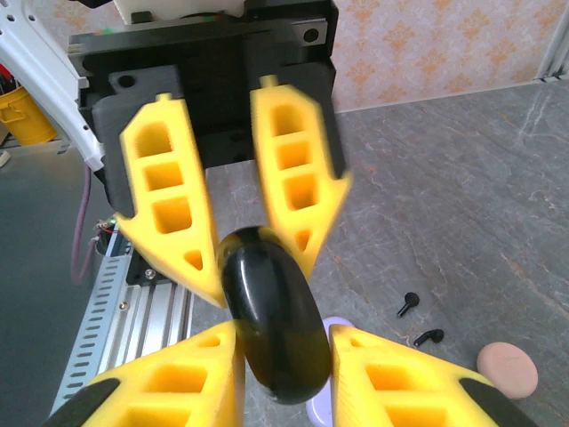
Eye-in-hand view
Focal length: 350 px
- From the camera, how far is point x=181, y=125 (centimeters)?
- approximately 10.5 cm
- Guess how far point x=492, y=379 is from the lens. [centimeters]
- approximately 31.7 cm
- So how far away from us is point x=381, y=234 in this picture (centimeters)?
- approximately 46.6 cm
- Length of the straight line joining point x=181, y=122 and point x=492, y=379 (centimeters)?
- approximately 35.6 cm
